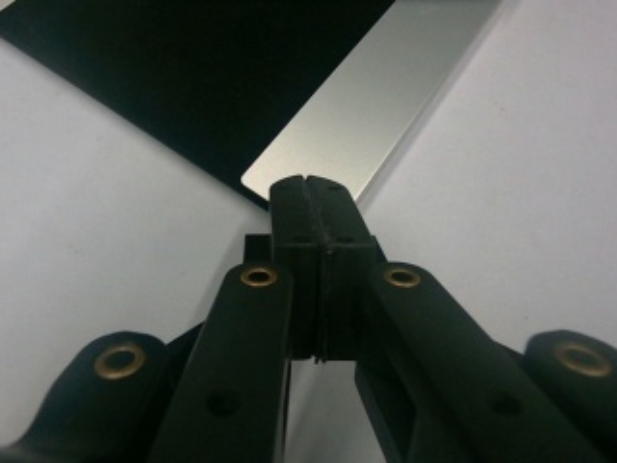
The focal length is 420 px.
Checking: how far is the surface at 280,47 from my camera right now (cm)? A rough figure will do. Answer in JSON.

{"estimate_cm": 14}

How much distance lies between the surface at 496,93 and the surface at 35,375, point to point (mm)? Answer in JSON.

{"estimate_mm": 155}

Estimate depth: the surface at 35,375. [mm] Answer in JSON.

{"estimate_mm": 93}

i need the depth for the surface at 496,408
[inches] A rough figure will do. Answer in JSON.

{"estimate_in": 2}

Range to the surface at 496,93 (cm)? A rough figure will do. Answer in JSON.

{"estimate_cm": 14}

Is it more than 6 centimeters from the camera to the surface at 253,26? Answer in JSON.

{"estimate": true}

